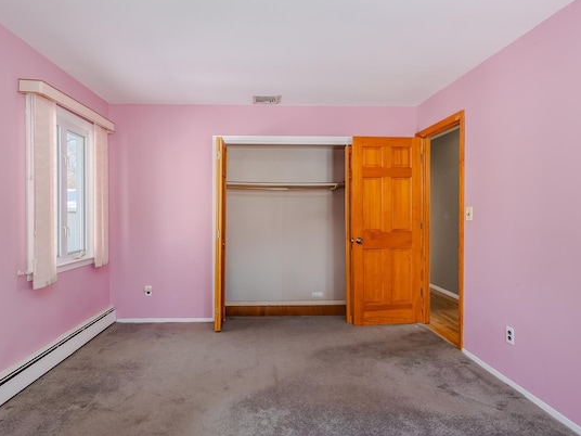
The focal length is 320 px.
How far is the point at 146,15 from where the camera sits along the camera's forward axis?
198cm

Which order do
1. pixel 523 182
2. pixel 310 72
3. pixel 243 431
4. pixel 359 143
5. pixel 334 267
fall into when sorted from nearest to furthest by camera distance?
pixel 243 431
pixel 523 182
pixel 310 72
pixel 359 143
pixel 334 267

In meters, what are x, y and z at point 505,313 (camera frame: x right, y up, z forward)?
(1.63, -0.73, 2.50)

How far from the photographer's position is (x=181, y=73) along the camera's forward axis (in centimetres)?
281

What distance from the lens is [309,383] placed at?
2.37 m

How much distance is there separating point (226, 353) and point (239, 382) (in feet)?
1.79

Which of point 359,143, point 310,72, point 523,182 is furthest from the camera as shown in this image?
point 359,143

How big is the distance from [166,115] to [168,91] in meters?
0.43

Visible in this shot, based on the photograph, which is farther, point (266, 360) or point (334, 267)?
point (334, 267)

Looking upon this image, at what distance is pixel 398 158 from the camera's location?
3652mm

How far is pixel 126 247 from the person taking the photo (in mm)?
3596

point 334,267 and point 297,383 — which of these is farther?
point 334,267

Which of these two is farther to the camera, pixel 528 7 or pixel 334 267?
pixel 334 267

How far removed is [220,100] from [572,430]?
12.7 ft

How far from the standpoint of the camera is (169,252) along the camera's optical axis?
364cm

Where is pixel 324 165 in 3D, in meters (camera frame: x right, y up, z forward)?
(0.45, 0.72, 4.34)

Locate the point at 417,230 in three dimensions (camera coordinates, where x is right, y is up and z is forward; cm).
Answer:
(144, -14, 368)

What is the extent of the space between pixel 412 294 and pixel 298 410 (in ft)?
7.12

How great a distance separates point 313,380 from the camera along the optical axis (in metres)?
2.42

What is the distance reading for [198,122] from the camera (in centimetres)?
363

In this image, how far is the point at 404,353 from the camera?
2933mm

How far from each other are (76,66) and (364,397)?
3.53m

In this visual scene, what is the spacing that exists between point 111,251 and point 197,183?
127cm
